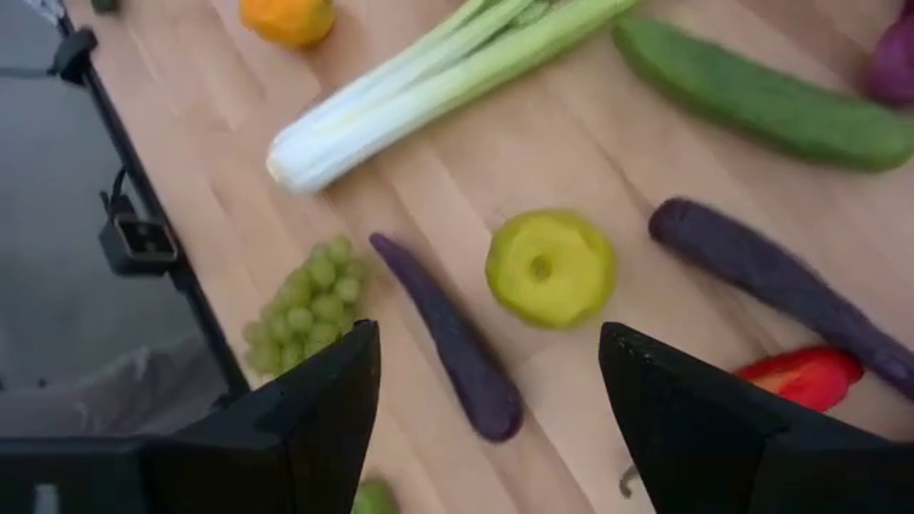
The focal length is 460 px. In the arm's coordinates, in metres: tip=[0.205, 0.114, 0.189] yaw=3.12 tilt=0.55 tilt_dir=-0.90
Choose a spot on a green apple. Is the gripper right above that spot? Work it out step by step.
Green apple: pixel (550, 267)
Spot straight below the gripper: (573, 309)
Error right in the picture ~ -0.011 m
Error up in the picture ~ 0.023 m
Picture right, in the arm's axes = (cos(yaw), sin(yaw)) = (cos(3.12), sin(3.12)) = (-1.000, 0.022)
Picture up, in the arm's axes = (-sin(yaw), cos(yaw)) = (-0.022, -1.000)
Move = error right * picture right + error up * picture up = -0.011 * (-1.000, 0.022) + 0.023 * (-0.022, -1.000) = (0.010, -0.023) m
Goal = tip + move = (0.205, 0.114) + (0.010, -0.023) = (0.215, 0.091) m
Length of the move = sqrt(0.010**2 + (-0.023)**2) = 0.025 m
Lined up (within 0.02 m)? 0.025 >= 0.02, so no
